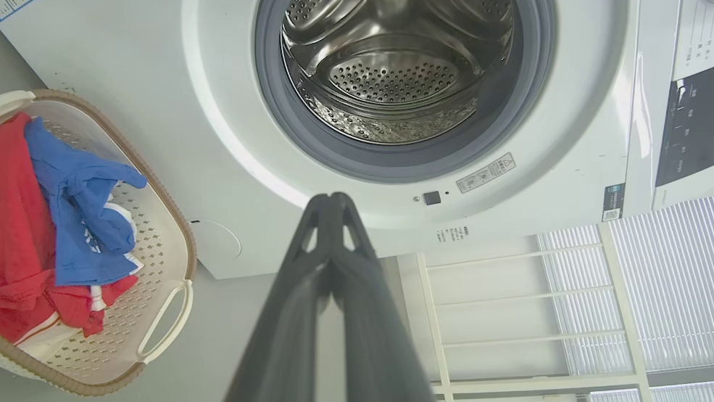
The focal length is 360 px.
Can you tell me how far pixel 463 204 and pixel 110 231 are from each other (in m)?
0.463

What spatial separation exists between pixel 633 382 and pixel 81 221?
7.548ft

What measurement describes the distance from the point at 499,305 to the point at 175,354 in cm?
180.9

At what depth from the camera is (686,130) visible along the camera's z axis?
1.386 ft

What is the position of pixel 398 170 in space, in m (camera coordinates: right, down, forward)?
(0.058, -0.044, 0.519)

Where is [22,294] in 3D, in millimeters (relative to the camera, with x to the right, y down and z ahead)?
(-319, 91, 324)

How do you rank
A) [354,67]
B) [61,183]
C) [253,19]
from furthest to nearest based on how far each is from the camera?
[354,67], [253,19], [61,183]

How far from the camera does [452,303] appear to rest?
2.108 m

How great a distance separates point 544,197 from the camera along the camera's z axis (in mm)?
493

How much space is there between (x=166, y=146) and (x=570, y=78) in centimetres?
53.1

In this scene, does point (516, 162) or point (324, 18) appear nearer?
point (516, 162)

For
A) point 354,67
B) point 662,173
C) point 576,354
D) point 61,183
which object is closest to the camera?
point 61,183

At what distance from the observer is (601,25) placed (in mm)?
357

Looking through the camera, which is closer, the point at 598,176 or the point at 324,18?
the point at 598,176

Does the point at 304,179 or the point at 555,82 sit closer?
the point at 555,82

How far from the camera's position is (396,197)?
21.50 inches

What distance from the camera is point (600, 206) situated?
493mm

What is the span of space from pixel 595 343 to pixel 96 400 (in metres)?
2.087

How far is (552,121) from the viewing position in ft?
1.436

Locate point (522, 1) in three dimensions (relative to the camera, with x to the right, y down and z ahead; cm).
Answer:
(17.0, -20.6, 35.7)

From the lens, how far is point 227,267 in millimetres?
682

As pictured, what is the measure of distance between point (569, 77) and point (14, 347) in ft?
1.998

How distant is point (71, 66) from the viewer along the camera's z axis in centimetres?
43.1
